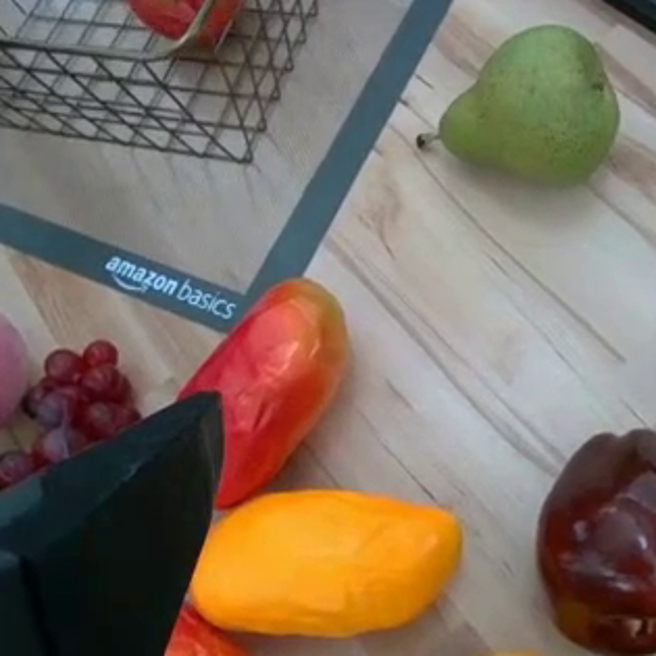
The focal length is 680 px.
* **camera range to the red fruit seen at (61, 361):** 34.6 centimetres.
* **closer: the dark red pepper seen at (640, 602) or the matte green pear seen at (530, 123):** The dark red pepper.
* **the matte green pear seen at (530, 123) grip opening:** 7.7 centimetres.
